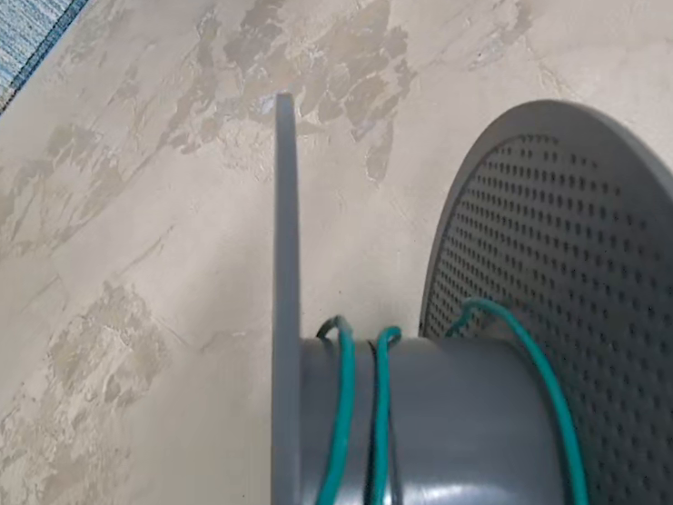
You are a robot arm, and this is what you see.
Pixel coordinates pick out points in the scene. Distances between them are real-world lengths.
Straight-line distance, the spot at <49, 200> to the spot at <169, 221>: twelve centimetres.
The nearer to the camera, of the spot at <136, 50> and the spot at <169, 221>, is the spot at <169, 221>.
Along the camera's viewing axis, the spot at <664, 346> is ten centimetres out.
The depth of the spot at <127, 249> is thirty-nine centimetres.
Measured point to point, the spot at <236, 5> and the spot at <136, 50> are nine centimetres apart.
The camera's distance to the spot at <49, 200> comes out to forty-four centimetres.
